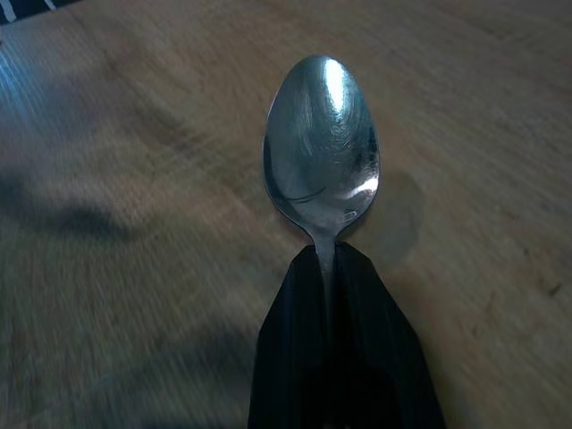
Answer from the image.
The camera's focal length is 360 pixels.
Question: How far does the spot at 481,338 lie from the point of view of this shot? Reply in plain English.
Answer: The distance between the camera and the spot at 481,338 comes out to 9.5 centimetres.

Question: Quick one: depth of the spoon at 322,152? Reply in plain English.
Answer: The spoon at 322,152 is at a depth of 12.1 centimetres.

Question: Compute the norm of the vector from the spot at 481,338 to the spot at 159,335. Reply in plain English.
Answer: Straight-line distance, the spot at 481,338 to the spot at 159,335: 8.8 centimetres.

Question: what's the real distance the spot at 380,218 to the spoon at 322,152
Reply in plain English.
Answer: The actual distance between the spot at 380,218 and the spoon at 322,152 is close to 2.9 centimetres.

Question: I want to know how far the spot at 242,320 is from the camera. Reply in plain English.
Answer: The spot at 242,320 lies at roughly 10.2 centimetres from the camera.

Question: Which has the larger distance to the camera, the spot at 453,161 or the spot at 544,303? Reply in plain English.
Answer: Looking at the spot at 453,161 and the spot at 544,303, the one further back is the spot at 453,161.

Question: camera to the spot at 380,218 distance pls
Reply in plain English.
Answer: The depth of the spot at 380,218 is 11.6 centimetres.

